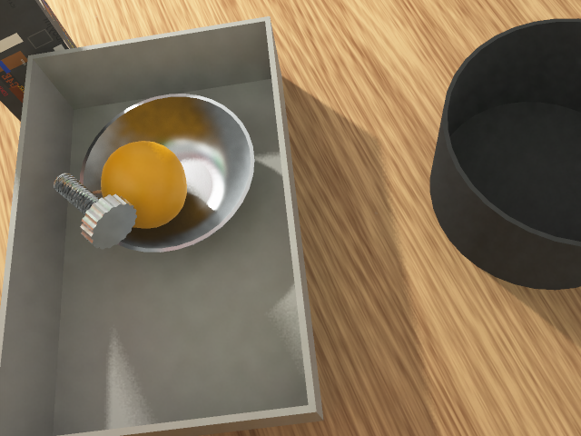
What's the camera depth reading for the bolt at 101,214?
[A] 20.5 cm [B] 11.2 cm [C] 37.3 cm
[C]
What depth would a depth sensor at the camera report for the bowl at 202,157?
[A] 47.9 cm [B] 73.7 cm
[A]
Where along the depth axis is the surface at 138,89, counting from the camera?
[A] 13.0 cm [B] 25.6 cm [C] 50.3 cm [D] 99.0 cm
[C]
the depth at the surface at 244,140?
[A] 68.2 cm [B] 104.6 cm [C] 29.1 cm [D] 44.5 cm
[D]
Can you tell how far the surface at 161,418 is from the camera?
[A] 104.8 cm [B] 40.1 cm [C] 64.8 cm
[B]
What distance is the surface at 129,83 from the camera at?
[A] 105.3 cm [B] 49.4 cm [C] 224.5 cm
[B]
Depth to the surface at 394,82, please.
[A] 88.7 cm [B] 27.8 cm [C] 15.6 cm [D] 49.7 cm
[D]
